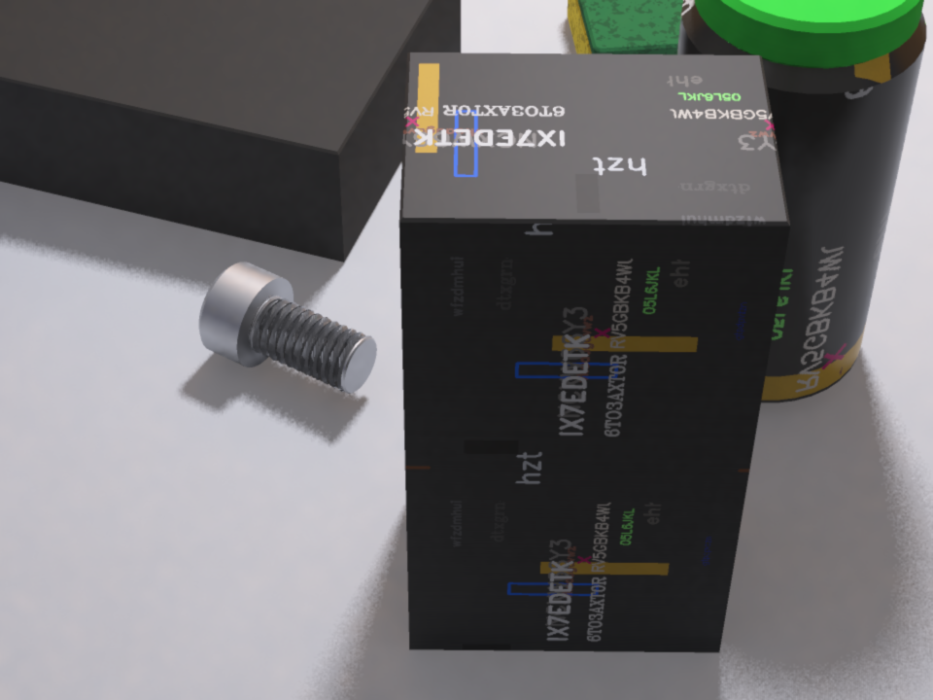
The camera sees the point at (x=918, y=603) at a depth of 562 millimeters.
Compared with the box located at (x=582, y=343), the point at (x=182, y=229) is farther from the lens by 214 millimeters.
Seen from the camera, the bolt located at (x=281, y=330) lies at a depth of 608 millimeters.
